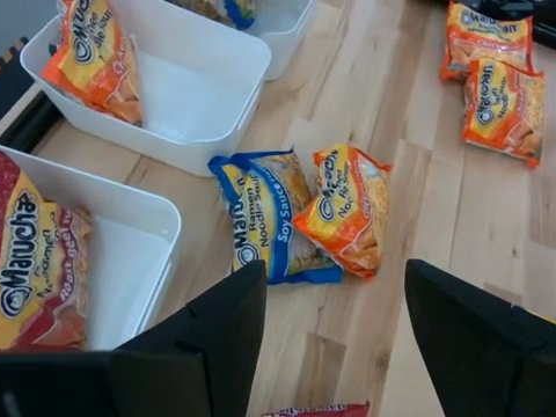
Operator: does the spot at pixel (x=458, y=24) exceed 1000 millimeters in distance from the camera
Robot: no
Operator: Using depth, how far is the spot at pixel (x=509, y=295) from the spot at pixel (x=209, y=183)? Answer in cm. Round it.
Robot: 35
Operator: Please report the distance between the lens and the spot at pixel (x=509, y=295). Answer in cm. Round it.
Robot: 39
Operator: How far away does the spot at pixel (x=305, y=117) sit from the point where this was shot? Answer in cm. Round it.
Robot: 46
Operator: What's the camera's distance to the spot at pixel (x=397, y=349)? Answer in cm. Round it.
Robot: 35
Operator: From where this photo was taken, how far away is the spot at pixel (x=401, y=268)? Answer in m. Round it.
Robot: 0.39
